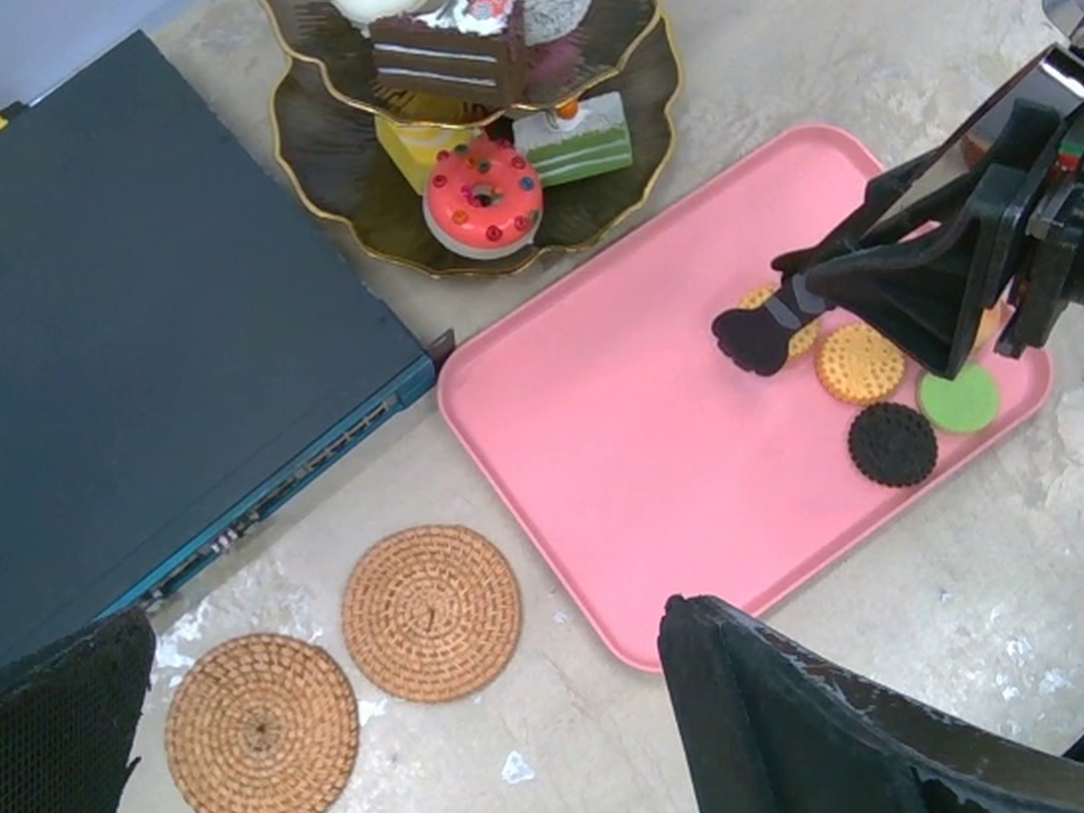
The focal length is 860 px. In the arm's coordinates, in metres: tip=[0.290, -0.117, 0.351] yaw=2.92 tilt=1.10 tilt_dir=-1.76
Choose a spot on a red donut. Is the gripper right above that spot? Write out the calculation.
Red donut: pixel (485, 184)
Spot straight below the gripper: (491, 680)
Offset right in the image ≈ 0.002 m
Offset up in the image ≈ 0.269 m
Image right, in the arm's axes = (cos(yaw), sin(yaw)) = (cos(2.92), sin(2.92)) = (-0.976, 0.220)
Image up, in the arm's axes = (-sin(yaw), cos(yaw)) = (-0.220, -0.976)
Move = offset right * image right + offset up * image up = 0.002 * (-0.976, 0.220) + 0.269 * (-0.220, -0.976) = (-0.061, -0.262) m
Goal = tip + move = (0.290, -0.117) + (-0.061, -0.262) = (0.229, -0.379) m
Length of the move = sqrt((-0.061)^2 + (-0.262)^2) = 0.269 m
Lined up (within 0.02 m)? 0.269 >= 0.02, so no
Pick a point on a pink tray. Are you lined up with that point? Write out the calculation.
Pink tray: pixel (666, 463)
Spot straight below the gripper: (491, 680)
Offset right in the image ≈ 0.102 m
Offset up in the image ≈ 0.120 m
Image right, in the arm's axes = (cos(yaw), sin(yaw)) = (cos(2.92), sin(2.92)) = (-0.976, 0.220)
Image up, in the arm's axes = (-sin(yaw), cos(yaw)) = (-0.220, -0.976)
Move = offset right * image right + offset up * image up = 0.102 * (-0.976, 0.220) + 0.120 * (-0.220, -0.976) = (-0.126, -0.095) m
Goal = tip + move = (0.290, -0.117) + (-0.126, -0.095) = (0.164, -0.212) m
Length of the move = sqrt((-0.126)^2 + (-0.095)^2) = 0.158 m
Lined up (within 0.02 m)? 0.158 >= 0.02, so no
